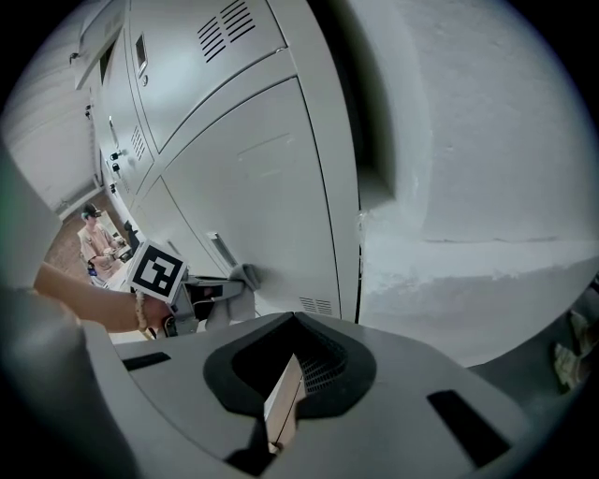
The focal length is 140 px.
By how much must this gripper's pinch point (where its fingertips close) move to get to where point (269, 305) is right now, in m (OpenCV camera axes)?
(-0.082, 0.140, 0.292)

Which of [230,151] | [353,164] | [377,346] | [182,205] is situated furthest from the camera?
[182,205]

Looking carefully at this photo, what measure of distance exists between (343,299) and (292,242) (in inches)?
6.07

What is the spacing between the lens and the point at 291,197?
154 mm

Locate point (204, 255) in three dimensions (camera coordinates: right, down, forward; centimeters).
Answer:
(-25.0, 3.8, 33.4)

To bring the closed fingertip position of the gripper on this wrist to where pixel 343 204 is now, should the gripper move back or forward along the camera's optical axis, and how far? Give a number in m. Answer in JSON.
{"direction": "forward", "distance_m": 0.034}

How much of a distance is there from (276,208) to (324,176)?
70 millimetres

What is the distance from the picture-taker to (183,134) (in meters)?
0.133

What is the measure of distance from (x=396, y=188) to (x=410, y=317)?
0.414ft

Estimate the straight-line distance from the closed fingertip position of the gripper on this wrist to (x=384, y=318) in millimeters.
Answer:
86

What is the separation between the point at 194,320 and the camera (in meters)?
0.166

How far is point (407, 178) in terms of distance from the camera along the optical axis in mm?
90

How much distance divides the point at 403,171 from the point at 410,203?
0.028m

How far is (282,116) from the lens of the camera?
103 millimetres

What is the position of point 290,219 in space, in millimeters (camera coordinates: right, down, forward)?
(-10, -27, 173)

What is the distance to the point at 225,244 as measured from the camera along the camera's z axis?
261mm

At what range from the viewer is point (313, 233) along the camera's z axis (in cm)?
17.7

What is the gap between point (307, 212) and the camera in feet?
0.526

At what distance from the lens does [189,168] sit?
0.551 ft

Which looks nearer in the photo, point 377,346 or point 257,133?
point 377,346

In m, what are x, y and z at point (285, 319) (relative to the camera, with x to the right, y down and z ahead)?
(-0.009, 0.054, 0.091)

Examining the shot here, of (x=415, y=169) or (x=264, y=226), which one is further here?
(x=264, y=226)

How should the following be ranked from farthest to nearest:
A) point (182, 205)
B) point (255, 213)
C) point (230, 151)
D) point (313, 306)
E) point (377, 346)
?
point (313, 306), point (182, 205), point (255, 213), point (230, 151), point (377, 346)

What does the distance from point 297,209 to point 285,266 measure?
0.114m

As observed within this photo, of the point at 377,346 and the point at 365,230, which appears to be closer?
the point at 377,346

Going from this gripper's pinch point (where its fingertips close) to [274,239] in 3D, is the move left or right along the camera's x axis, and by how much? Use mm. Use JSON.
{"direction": "left", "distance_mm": 29}

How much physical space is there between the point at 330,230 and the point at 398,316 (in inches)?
4.46
